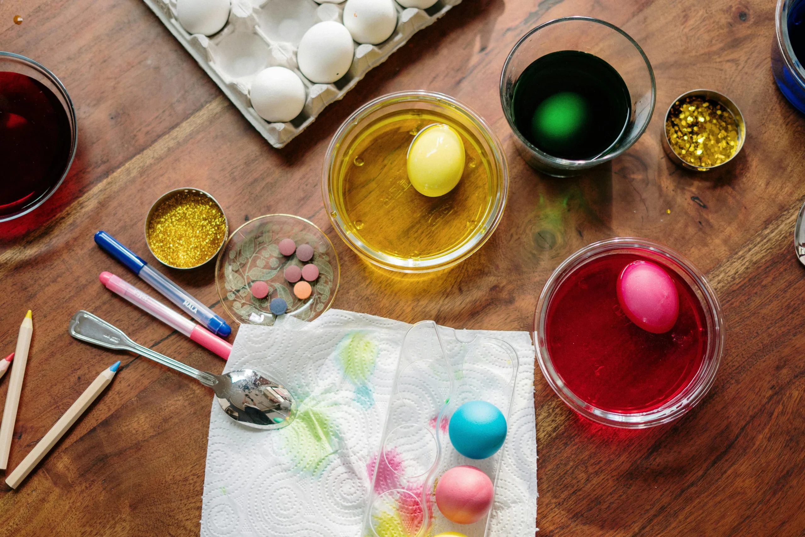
what length is the blue marker pen at column 163, row 284
(1) 12.8 centimeters
(2) 26.7 centimeters
-> 1
Would the bowl of yellow dye at column 392, row 194 make it through a 26 centimeters-wide passage?
(1) Yes
(2) No
-> 1
Let me know the length of the metal spoon at column 228, row 387.
(1) 9.2 centimeters
(2) 18.4 centimeters
-> 2
Let's figure out how wide the blue marker pen at column 163, row 284 is.
-> 1.1 centimeters
